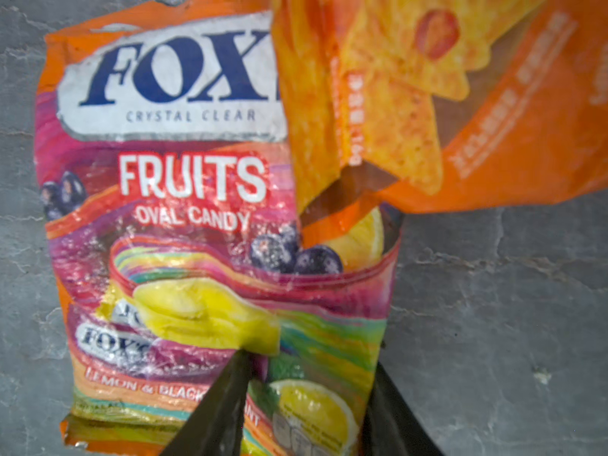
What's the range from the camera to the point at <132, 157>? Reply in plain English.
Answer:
The point at <132, 157> has a depth from the camera of 7.0cm.
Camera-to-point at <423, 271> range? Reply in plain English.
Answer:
In this image, the depth of the point at <423, 271> is roughly 9.6cm.
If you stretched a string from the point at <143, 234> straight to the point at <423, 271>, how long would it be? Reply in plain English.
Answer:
A string stretched from the point at <143, 234> to the point at <423, 271> would measure 9.4cm.
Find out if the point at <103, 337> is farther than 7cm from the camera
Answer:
yes
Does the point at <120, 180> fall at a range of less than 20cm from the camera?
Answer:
yes
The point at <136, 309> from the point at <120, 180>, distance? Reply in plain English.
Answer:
A string stretched from the point at <136, 309> to the point at <120, 180> would measure 3.8cm.
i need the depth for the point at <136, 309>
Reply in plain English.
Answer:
From the viewpoint of this photo, the point at <136, 309> is 8.1cm away.
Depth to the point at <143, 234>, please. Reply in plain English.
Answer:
The point at <143, 234> appears at a camera distance of 7.4cm.
